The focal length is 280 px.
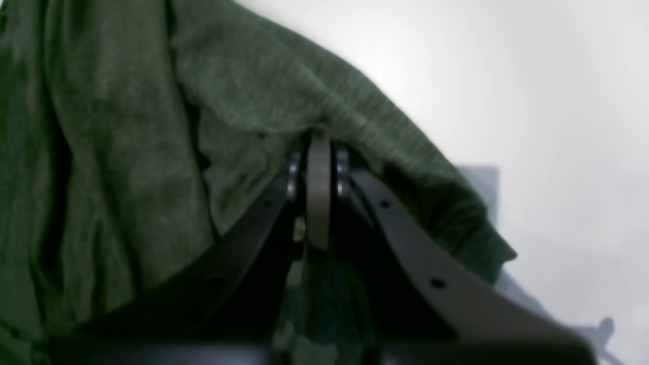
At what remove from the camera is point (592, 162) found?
9.8 cm

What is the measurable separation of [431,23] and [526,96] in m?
0.044

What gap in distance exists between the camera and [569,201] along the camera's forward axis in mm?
102

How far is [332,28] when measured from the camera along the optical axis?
114 mm

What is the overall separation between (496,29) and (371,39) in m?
0.045

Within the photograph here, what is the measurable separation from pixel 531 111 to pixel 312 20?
0.093 m

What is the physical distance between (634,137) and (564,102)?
0.082ft

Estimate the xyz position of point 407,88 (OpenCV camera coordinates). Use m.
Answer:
(0.032, -0.037, 0.109)

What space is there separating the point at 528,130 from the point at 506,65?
2.6 centimetres

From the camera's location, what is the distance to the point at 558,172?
0.102m

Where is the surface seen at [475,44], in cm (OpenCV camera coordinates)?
(5.6, -5.1, 10.3)

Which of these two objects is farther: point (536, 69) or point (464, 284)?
point (536, 69)

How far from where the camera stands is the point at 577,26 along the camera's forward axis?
94 millimetres

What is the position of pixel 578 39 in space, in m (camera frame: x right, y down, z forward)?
(0.088, -0.050, 0.095)

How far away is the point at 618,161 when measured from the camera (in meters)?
0.096

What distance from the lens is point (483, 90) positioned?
104 millimetres

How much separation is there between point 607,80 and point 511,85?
29 mm

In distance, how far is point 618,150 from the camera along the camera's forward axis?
0.096 meters

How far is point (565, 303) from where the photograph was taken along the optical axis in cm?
10.8
